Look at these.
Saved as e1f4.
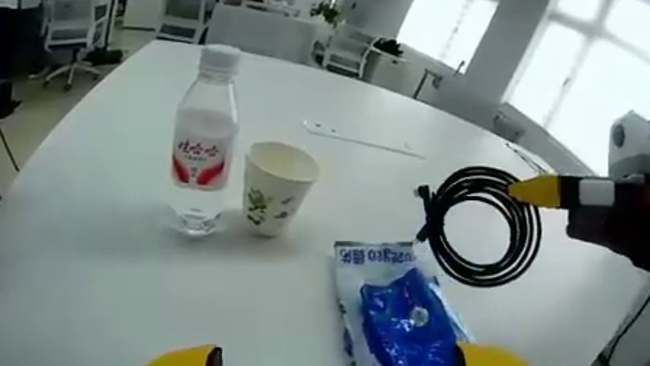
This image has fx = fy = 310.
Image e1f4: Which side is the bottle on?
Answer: left
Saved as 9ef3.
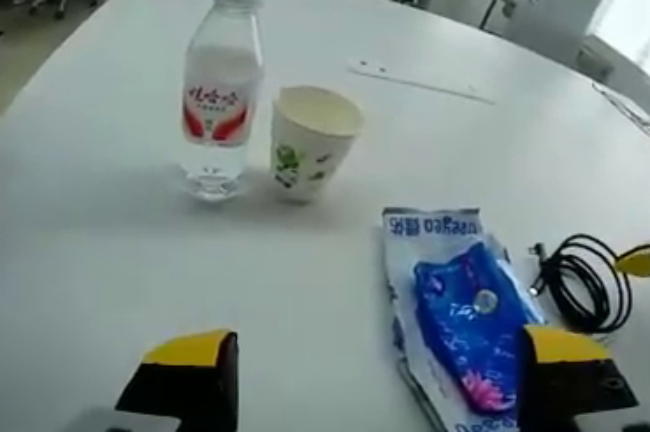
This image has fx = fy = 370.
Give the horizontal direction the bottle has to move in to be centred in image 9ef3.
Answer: right
